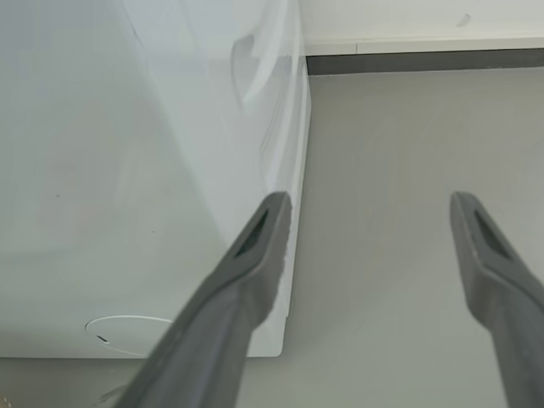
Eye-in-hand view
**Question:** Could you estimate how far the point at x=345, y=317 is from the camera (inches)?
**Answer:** 19.2 inches

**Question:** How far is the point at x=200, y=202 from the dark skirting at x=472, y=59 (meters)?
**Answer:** 0.717 meters

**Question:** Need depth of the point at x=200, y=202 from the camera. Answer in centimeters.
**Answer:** 25.3 centimeters

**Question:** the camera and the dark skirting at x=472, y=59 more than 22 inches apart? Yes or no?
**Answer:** yes

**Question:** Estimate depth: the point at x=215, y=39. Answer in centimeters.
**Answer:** 26.8 centimeters

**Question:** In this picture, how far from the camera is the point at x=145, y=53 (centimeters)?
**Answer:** 18.2 centimeters

